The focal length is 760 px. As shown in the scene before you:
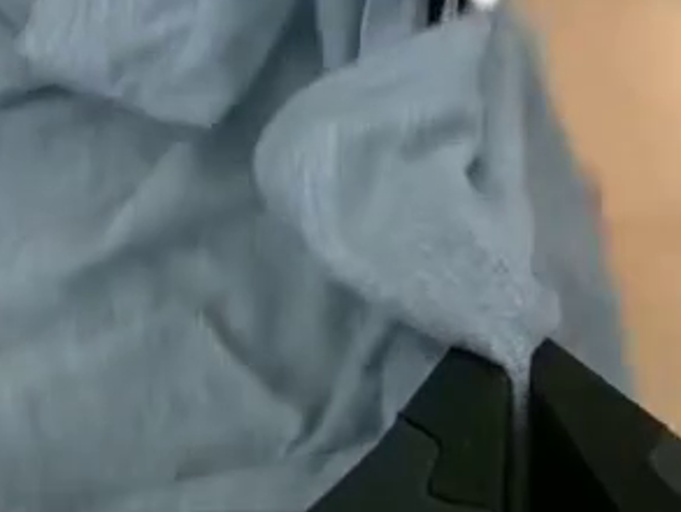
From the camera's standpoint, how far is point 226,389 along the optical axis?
22.3 centimetres

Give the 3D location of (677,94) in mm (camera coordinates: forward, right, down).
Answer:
(270, 128, -61)

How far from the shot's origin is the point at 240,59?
22.1 cm

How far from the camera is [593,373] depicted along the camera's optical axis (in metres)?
0.086

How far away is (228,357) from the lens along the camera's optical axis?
225mm

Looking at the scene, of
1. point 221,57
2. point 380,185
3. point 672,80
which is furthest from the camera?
point 672,80

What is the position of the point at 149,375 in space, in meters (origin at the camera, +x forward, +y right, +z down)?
(0.229, -0.054, 0.035)

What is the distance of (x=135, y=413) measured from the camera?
227 millimetres

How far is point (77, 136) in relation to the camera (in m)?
0.246

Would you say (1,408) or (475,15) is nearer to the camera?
(475,15)

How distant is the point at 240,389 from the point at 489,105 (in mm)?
126

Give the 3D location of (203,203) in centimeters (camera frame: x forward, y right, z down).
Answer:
(23.8, -4.1, -1.6)

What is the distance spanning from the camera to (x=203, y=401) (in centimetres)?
22.5

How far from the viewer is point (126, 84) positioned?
0.734 feet

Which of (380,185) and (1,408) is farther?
(1,408)

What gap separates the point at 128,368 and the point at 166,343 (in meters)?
0.013

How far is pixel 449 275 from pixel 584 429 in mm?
38

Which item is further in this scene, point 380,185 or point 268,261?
point 268,261

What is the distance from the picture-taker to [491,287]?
0.102 meters

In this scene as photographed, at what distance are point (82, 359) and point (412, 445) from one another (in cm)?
18.0

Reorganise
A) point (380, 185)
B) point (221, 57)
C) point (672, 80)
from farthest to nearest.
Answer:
point (672, 80), point (221, 57), point (380, 185)

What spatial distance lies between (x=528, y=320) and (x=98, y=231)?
0.171 metres

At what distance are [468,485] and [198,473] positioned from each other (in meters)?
0.173
